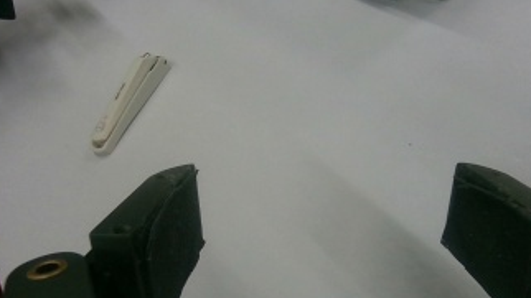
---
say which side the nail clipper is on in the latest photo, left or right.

left

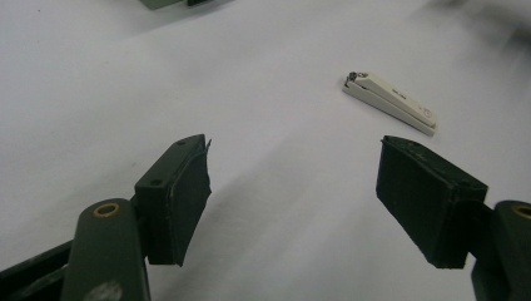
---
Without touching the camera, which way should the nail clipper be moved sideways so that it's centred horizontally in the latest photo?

left

